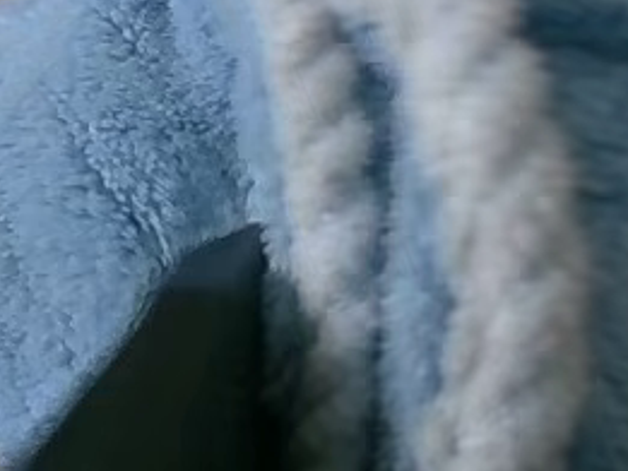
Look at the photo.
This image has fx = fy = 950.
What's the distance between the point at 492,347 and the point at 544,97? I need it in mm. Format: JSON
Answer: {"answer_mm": 18}
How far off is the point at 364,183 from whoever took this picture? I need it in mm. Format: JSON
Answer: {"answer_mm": 71}
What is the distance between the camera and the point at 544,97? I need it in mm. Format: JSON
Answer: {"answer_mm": 65}
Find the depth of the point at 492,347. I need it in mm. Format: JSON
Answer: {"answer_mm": 61}
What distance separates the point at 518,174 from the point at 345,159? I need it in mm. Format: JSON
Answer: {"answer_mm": 14}
